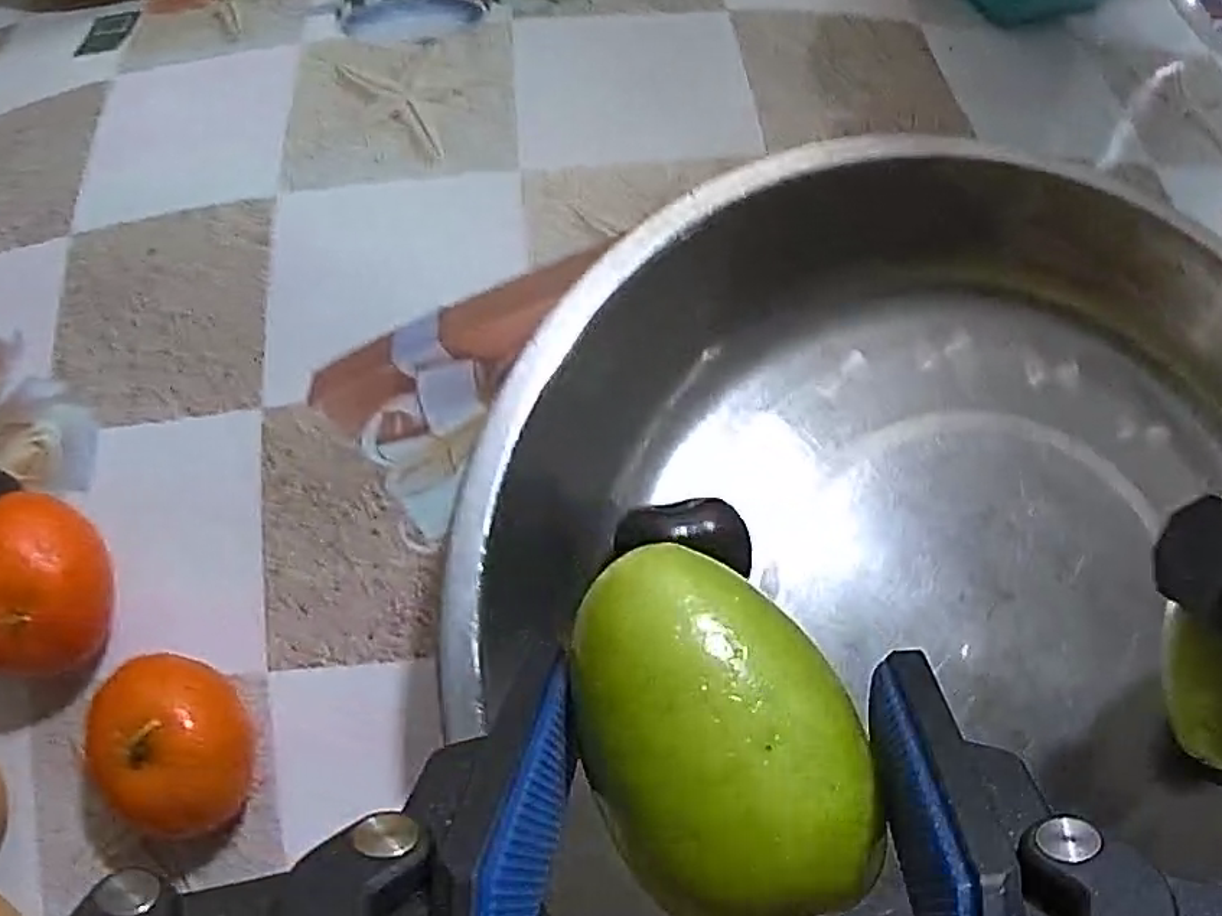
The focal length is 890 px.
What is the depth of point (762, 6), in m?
0.260
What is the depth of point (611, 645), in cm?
10.2
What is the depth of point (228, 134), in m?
0.216
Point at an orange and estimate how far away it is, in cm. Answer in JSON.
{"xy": [31, 576], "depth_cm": 13.6}
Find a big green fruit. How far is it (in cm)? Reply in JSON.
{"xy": [727, 765], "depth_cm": 9.4}
